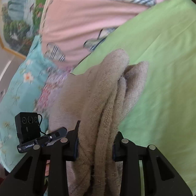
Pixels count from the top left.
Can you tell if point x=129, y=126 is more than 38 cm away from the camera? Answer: Nope
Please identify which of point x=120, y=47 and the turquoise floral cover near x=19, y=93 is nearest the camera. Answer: point x=120, y=47
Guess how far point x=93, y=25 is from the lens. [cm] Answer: 29.9
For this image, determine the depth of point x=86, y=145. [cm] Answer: 8.1
